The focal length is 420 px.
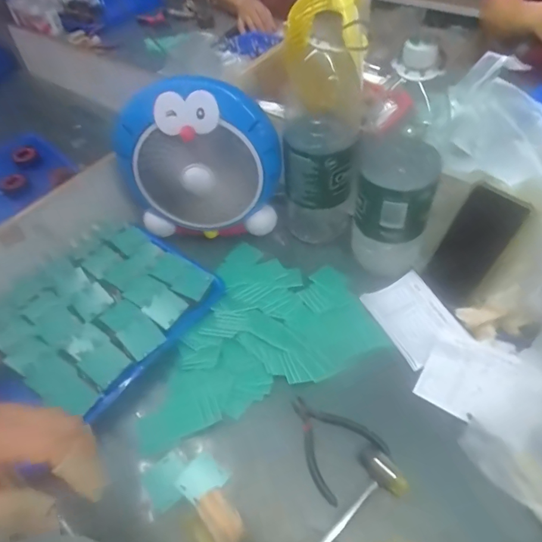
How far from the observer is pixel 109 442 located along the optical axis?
18.85 inches

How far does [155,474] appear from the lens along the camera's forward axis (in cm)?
46.8

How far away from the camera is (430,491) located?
453 millimetres

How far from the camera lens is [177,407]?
507 mm

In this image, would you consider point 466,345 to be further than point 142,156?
No

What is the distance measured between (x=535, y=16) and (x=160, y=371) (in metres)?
1.04

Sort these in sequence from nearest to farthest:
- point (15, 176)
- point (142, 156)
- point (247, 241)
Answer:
point (142, 156) < point (247, 241) < point (15, 176)

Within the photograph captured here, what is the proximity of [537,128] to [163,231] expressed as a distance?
618 mm

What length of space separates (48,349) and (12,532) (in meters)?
0.28

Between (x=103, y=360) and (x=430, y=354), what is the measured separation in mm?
411

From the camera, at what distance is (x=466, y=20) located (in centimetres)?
230.0

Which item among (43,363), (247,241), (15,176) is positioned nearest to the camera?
(43,363)

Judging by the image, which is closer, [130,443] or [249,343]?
[130,443]

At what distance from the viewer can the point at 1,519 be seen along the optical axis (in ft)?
0.92

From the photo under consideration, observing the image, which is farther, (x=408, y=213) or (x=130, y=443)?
(x=408, y=213)

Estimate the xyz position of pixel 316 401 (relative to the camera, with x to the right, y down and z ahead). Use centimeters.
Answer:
(5.6, 15.9, 51.0)

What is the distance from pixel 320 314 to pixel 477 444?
0.24 metres

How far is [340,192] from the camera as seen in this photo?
1.996 feet

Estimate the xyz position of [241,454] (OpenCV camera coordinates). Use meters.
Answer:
(-0.034, 0.211, 0.478)

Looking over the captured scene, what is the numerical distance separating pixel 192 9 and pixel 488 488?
1.62 meters

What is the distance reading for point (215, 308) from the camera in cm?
58.1

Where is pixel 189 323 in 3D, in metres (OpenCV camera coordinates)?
(-0.109, 0.070, 0.557)

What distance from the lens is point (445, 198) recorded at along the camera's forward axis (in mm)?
573
